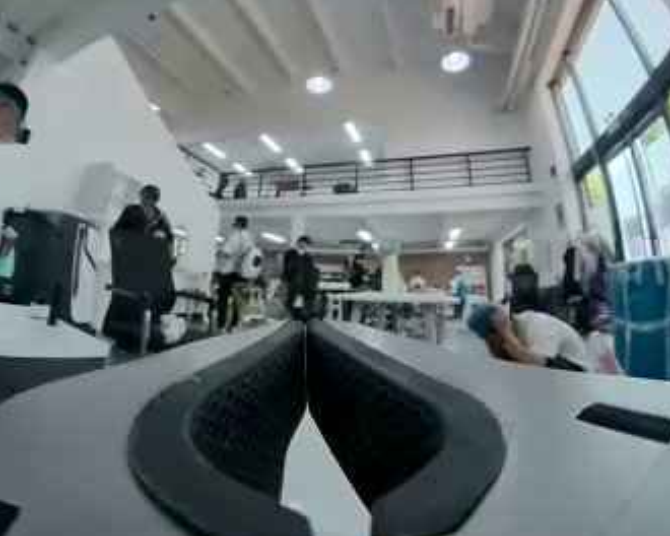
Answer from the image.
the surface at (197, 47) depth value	5.1 meters.
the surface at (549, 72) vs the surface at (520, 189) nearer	The surface at (549, 72).
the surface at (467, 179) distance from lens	6.0 meters.
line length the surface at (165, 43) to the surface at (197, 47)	0.8 meters.
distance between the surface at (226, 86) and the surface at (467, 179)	6.3 meters.
